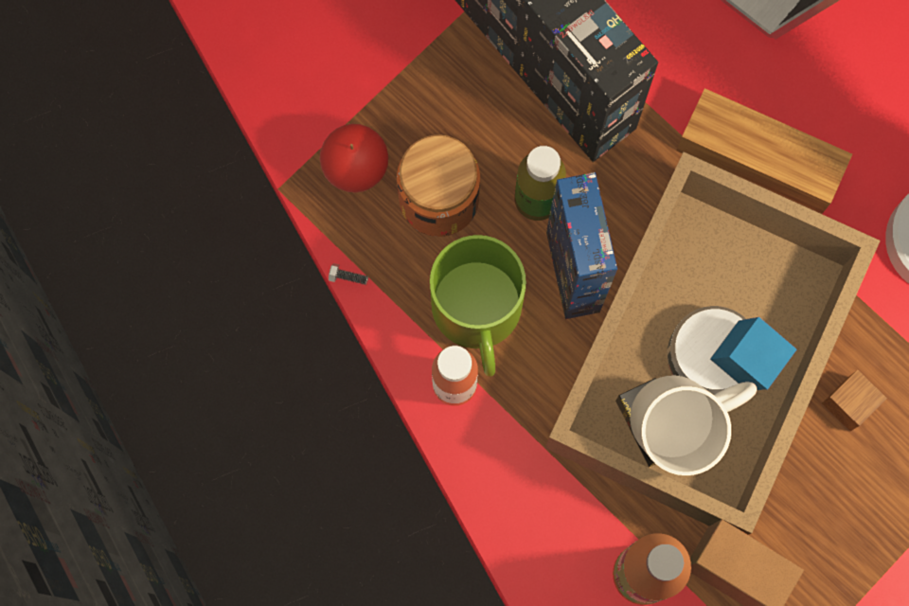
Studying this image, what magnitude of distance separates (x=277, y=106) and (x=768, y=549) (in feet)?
2.103

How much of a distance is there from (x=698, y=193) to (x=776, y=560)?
1.197ft

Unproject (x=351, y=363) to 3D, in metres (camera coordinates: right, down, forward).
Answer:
(-0.141, 0.082, 2.259)

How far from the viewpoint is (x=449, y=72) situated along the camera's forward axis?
1.653 m

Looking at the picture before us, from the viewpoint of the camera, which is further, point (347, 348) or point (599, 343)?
point (347, 348)

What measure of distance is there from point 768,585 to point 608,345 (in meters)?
0.257

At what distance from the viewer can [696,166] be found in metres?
1.553

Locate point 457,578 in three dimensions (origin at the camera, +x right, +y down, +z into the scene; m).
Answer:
(0.004, 0.366, 2.196)

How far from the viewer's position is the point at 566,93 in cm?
155.1

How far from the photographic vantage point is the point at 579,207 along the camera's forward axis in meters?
1.437

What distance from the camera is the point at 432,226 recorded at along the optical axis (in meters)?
1.576

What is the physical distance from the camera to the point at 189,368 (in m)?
2.258

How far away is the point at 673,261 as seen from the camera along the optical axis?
1.607 meters

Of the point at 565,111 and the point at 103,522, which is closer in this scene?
the point at 565,111

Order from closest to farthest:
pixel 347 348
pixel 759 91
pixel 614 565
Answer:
pixel 614 565 → pixel 759 91 → pixel 347 348

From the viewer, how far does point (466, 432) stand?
1.574 meters

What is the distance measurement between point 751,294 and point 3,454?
2.338 feet
